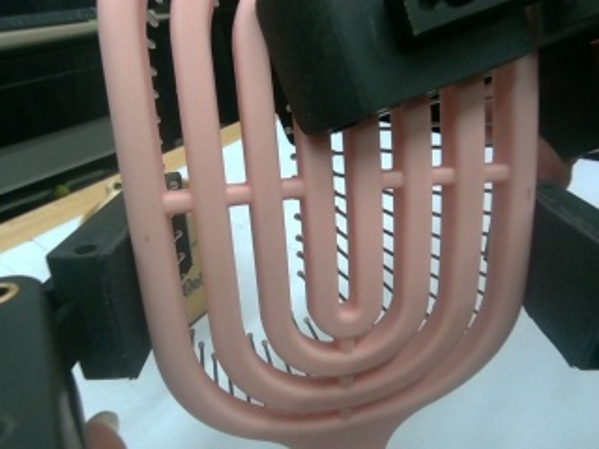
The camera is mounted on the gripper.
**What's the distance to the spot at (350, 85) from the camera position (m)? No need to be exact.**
Its depth is about 0.07 meters.

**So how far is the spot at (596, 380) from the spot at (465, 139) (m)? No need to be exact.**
Looks like 0.22 meters.

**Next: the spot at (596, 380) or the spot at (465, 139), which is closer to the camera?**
The spot at (465, 139) is closer.

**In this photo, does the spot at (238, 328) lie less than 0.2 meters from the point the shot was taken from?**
yes

